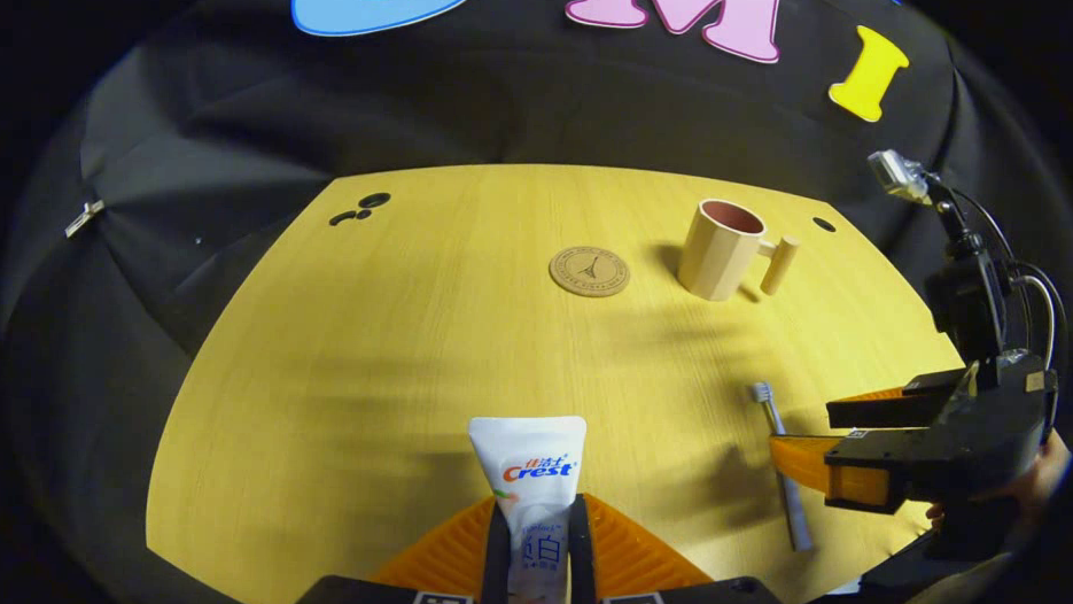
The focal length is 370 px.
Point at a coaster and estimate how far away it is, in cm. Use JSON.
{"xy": [588, 270], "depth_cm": 42.0}
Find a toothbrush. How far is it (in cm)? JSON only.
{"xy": [761, 387], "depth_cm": 31.3}
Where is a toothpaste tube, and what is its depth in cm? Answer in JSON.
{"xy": [527, 448], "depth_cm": 12.0}
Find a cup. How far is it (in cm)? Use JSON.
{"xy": [725, 241], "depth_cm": 33.7}
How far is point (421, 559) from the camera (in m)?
0.087
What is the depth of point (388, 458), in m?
0.255
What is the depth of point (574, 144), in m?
0.578
